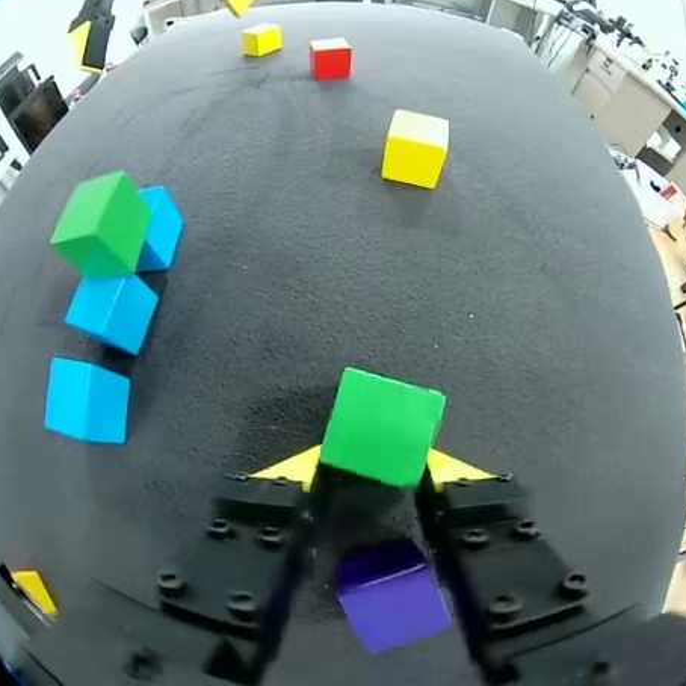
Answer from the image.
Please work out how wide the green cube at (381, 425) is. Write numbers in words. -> three centimetres
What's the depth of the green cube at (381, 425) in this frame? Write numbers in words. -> nine centimetres
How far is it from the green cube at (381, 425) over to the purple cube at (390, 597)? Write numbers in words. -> six centimetres
